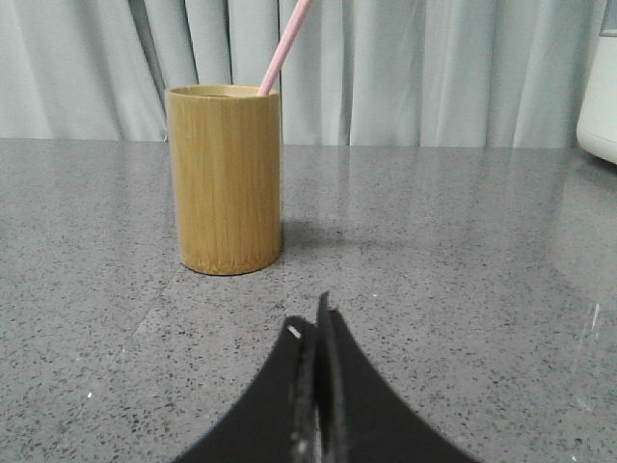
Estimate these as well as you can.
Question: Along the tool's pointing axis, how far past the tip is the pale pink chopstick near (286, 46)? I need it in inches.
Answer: 9.4 in.

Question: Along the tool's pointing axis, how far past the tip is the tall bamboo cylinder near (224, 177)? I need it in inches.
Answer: 8.6 in.

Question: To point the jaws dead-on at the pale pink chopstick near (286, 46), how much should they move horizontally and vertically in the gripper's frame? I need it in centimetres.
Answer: Left 1.7 cm, up 6.8 cm.

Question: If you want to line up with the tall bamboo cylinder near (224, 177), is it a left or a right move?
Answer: Left.

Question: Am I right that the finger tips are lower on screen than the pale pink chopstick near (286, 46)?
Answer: Yes.

